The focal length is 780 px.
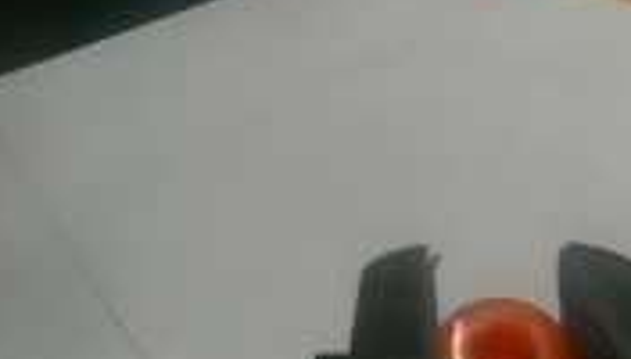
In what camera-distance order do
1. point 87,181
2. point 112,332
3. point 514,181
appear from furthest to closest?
point 87,181 > point 514,181 > point 112,332

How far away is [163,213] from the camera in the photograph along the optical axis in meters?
0.314

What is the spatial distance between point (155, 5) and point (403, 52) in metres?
0.318

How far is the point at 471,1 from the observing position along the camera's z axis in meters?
0.431

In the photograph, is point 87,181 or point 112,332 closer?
point 112,332

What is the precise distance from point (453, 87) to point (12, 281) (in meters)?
0.197

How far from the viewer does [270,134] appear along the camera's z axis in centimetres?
35.0

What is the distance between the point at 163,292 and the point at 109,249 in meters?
0.039

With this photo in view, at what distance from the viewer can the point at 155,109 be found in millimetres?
391

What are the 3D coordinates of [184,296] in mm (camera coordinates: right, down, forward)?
(-43, 40, 269)

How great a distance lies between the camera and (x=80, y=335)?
0.264 meters

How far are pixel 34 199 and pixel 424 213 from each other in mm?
167

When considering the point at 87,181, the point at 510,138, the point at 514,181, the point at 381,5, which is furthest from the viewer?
the point at 381,5

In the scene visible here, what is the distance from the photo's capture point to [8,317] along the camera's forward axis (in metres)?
0.279

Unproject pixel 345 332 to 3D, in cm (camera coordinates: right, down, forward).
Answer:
(1.0, 4.7, 23.9)

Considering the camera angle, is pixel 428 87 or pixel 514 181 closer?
pixel 514 181

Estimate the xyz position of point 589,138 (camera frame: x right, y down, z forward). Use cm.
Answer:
(10.9, -1.7, 30.0)

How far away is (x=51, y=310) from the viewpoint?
278 millimetres

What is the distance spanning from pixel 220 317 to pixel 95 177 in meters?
0.119

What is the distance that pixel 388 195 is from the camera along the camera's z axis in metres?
0.295

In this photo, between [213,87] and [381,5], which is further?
[381,5]

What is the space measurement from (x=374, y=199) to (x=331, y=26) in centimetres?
16.6

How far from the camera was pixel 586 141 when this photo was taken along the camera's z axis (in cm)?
29.9
